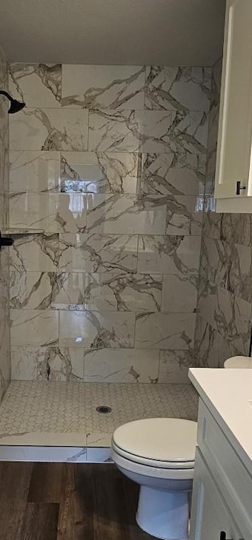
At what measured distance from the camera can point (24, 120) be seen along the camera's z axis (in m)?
3.10

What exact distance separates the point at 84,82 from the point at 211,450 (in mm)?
2634

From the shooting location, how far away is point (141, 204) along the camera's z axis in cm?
327

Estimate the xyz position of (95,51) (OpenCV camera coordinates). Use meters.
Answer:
(-0.19, -1.36, 2.81)

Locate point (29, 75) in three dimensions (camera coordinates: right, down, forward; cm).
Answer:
(-67, -135, 307)

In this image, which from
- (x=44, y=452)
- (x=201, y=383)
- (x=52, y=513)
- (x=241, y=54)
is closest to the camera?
(x=201, y=383)

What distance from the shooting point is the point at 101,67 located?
311 cm

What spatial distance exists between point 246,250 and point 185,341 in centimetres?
127

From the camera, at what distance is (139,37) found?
2.57m

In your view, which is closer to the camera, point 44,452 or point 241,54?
point 241,54

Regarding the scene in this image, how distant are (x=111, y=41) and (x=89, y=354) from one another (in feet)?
6.96

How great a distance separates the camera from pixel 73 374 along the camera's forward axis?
3.39 metres

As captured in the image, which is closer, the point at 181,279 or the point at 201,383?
the point at 201,383

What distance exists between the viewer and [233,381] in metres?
1.32

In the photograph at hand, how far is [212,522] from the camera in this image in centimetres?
122

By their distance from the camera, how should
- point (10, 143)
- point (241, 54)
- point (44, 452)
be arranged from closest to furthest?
point (241, 54), point (44, 452), point (10, 143)

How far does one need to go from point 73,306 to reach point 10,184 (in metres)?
1.00

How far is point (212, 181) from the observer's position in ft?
10.4

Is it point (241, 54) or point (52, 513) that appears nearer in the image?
point (241, 54)

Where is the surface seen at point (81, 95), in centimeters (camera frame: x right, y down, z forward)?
(-31, -122, 312)

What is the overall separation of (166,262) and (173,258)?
0.06 meters

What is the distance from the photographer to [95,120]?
3.15 metres

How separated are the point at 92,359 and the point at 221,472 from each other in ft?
7.56
